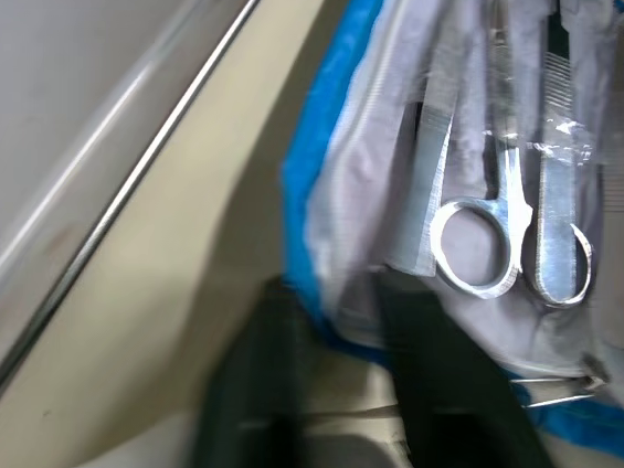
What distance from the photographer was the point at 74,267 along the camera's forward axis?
0.315ft

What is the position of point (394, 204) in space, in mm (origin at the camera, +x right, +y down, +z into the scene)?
(20, -7, 108)

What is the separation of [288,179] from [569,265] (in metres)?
0.073

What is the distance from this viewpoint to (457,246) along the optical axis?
107mm

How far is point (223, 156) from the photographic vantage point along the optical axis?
0.373 feet

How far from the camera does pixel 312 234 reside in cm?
9.8

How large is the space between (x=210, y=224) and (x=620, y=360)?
0.330 ft

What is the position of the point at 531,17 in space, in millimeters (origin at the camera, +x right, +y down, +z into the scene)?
(70, -70, 140)

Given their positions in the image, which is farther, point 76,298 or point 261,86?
point 261,86

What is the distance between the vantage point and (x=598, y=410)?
0.321 feet

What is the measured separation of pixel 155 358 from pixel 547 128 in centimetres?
11.9

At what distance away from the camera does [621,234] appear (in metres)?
0.115

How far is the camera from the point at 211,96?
12.1 cm

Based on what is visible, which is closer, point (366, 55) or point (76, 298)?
point (76, 298)

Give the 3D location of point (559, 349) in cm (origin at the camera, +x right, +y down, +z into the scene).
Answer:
(5.8, 2.7, 10.2)

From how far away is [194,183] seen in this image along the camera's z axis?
11.0 cm

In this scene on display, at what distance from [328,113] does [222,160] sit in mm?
30

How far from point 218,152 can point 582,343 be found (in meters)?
0.100

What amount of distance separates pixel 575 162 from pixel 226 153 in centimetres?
9.6

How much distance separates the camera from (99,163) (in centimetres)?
10.3

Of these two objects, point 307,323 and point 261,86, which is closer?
point 307,323
